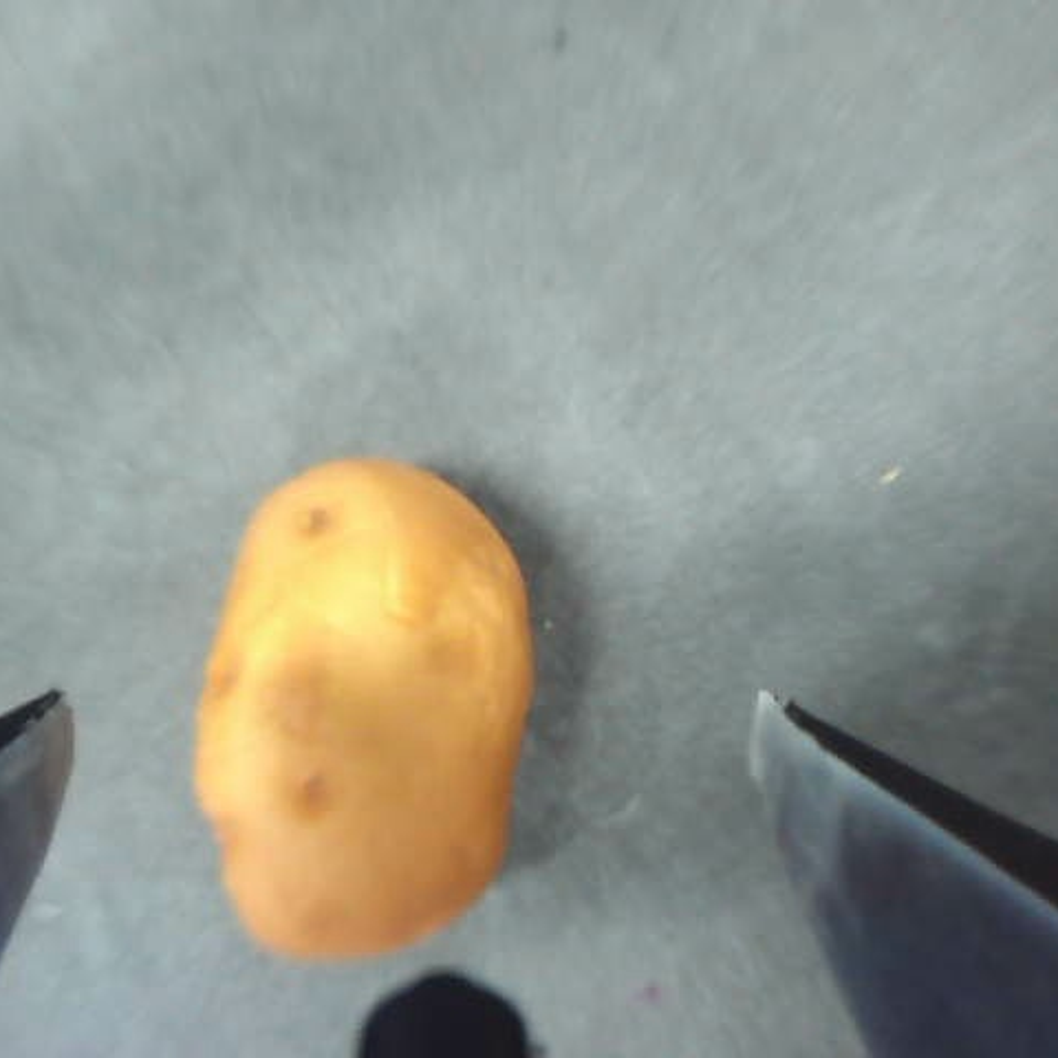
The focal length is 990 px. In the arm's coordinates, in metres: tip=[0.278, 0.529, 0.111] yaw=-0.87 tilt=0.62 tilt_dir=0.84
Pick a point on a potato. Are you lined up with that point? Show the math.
Potato: at (366, 706)
Going straight down, the gripper lands at: (453, 730)
Offset right in the picture: about -0.015 m
Offset up in the picture: about 0.004 m
Picture right, in the arm's axes = (cos(yaw), sin(yaw)) = (cos(-0.87), sin(-0.87)) = (0.645, -0.764)
Picture up, in the arm's axes = (-sin(yaw), cos(yaw)) = (0.764, 0.645)
Move = offset right * picture right + offset up * picture up = -0.015 * (0.645, -0.764) + 0.004 * (0.764, 0.645) = (-0.007, 0.014) m
New position = tip + move = (0.278, 0.529) + (-0.007, 0.014) = (0.271, 0.543) m
Length of the move = sqrt((-0.007)^2 + 0.014^2) = 0.016 m
Lined up (within 0.02 m)? 0.016 < 0.02, so yes
